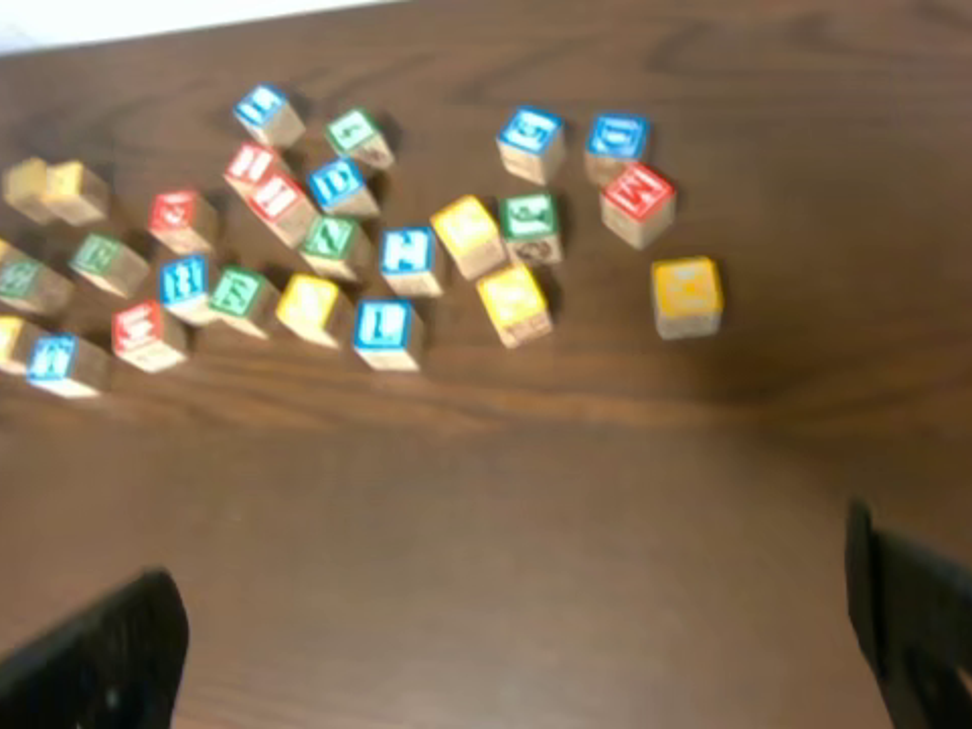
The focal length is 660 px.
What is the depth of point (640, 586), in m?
0.321
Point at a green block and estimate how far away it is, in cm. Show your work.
Pixel: (529, 213)
Opposite edges: (500, 220), (556, 213)
Span in pixels = sqrt((556 - 500)^2 + (220 - 213)^2) = 56 px
Actual span ≈ 3.3 cm
Distance from the camera = focal length * actual span / span in pixels = 660 * 3.3 / 56 = 38.9 cm
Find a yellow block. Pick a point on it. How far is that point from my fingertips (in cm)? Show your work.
Where the fingertips would meet: pixel (492, 603), depth ≈ 9.5 cm
Yellow block: pixel (466, 229), depth ≈ 38.3 cm
Ahead = object depth - fingertip depth = 38.3 - 9.5 = 28.8 cm
Right of the fingertips ≈ -1.6 cm
Down from the fingertips ≈ -11.2 cm
Straight-line distance = sqrt(ahead^2 + right^2 + down^2) = sqrt(28.8^2 + (-1.6)^2 + (-11.2)^2) = 30.9 cm
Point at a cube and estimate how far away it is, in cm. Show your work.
Pixel: (511, 292)
Opposite edges: (499, 271), (531, 336)
Span in pixels = sqrt((531 - 499)^2 + (336 - 271)^2) = 72 px
Actual span ≈ 4.1 cm
Distance from the camera = focal length * actual span / span in pixels = 660 * 4.1 / 72 = 37.6 cm
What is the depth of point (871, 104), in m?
0.399
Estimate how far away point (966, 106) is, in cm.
38.5
